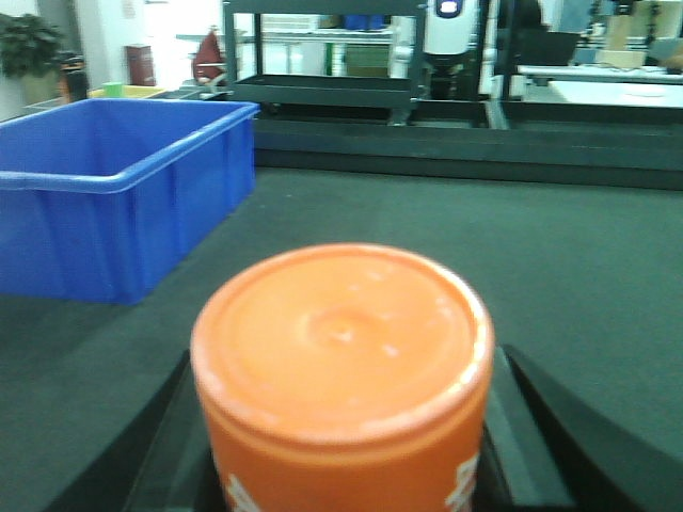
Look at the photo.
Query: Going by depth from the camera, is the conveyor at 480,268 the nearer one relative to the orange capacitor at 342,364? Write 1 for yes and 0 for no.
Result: 0
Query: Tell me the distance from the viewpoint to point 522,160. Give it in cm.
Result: 107.8cm
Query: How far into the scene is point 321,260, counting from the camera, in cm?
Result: 10.5cm
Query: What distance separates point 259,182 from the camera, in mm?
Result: 1085mm
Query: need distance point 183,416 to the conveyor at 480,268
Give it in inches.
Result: 27.6in
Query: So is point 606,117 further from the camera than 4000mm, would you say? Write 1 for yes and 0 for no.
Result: 0
